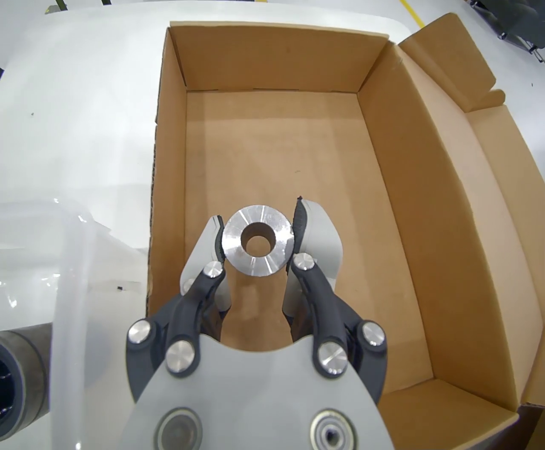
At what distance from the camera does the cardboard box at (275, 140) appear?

Around 8.2 inches

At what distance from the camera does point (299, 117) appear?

Around 8.6 inches

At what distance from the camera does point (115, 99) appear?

Around 8.4 inches

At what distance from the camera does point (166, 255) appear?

Around 5.1 inches

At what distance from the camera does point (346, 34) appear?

Around 7.0 inches

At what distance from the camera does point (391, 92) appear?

Around 7.4 inches

